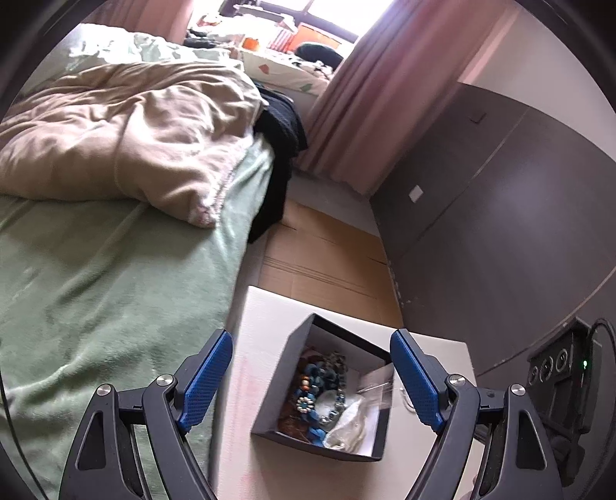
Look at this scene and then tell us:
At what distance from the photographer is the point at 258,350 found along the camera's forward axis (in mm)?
225

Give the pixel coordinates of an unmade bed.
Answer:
(77, 269)

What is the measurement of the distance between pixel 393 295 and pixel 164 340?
1116 mm

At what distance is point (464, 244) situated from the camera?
2.734 ft

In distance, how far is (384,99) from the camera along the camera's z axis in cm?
109.4

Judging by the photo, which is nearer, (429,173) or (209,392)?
(209,392)

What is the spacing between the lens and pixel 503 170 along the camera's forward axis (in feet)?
2.236

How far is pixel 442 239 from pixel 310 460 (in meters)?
1.044

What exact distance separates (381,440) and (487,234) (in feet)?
2.950

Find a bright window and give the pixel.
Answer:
[339, 15]

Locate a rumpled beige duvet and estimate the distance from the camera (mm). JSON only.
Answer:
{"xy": [127, 134], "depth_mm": 199}

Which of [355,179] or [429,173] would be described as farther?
[355,179]

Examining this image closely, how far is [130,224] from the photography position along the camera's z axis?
8.76 inches

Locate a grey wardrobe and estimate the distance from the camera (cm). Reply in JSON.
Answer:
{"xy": [500, 212], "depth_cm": 68.5}

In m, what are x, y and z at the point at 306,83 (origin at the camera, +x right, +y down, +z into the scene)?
(-0.019, -1.127, 1.127)

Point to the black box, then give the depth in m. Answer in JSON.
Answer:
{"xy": [292, 369], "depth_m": 0.173}

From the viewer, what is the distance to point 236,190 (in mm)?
377

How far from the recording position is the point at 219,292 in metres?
0.252

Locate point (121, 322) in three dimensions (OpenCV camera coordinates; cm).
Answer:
(-17.6, 5.1, 16.6)

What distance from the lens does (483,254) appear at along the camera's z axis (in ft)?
2.413

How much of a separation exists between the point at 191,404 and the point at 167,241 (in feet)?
0.775

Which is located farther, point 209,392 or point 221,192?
point 221,192
